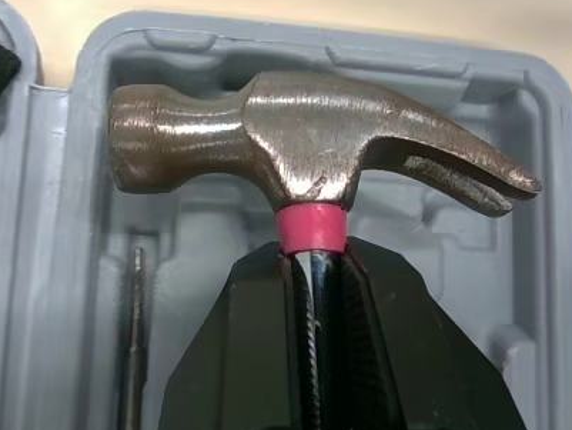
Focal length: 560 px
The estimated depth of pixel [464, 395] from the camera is 6.4 cm.
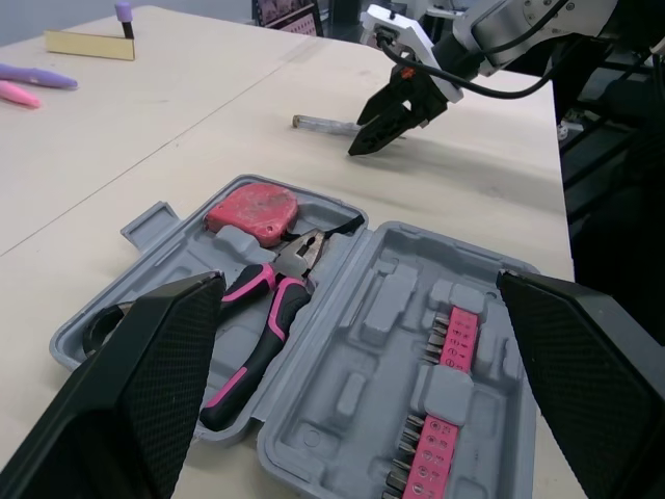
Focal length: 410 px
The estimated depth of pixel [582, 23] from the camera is 30.4 cm.
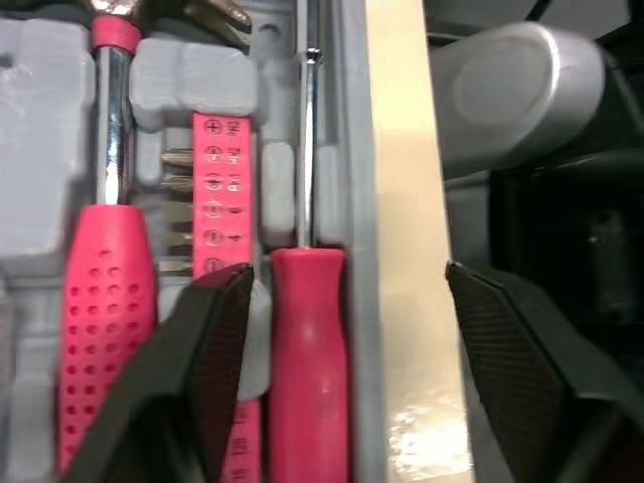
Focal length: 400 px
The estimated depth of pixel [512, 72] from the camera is 23.9 cm.
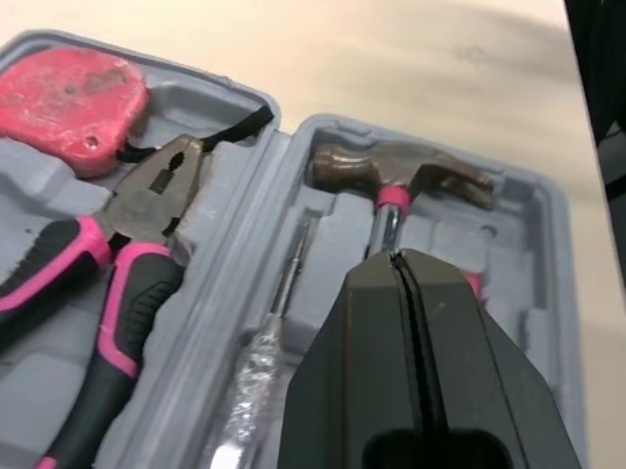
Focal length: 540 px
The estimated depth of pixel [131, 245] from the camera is 18.3 cm.
